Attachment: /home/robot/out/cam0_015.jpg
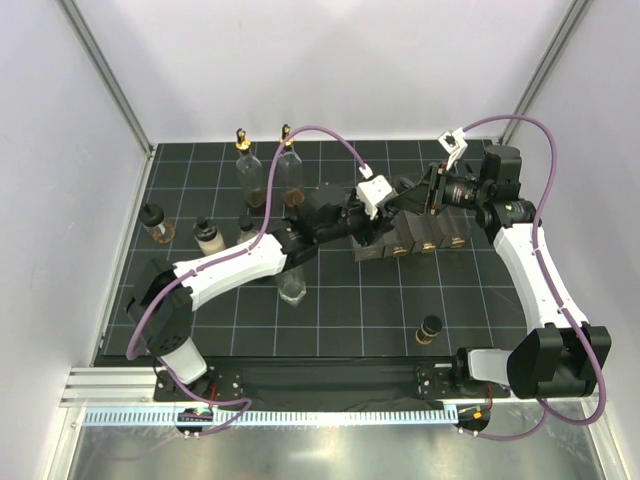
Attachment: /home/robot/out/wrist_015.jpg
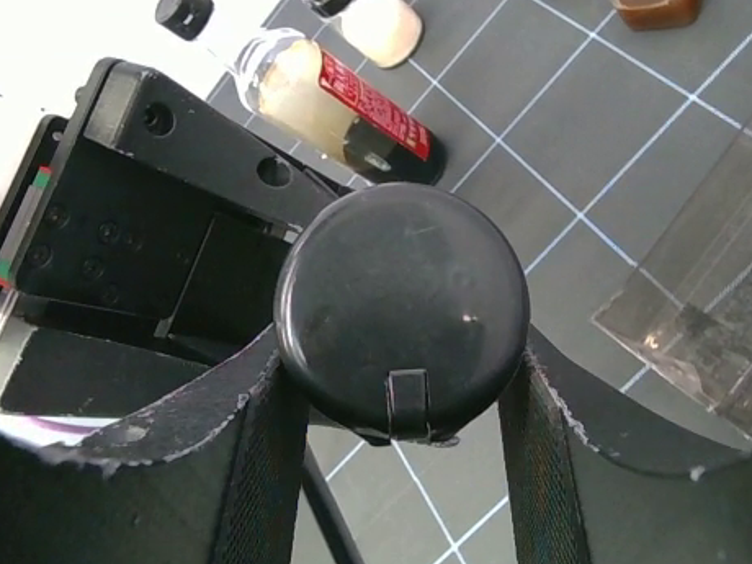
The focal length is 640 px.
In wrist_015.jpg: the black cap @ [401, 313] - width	40 mm
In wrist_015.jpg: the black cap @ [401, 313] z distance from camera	99 mm
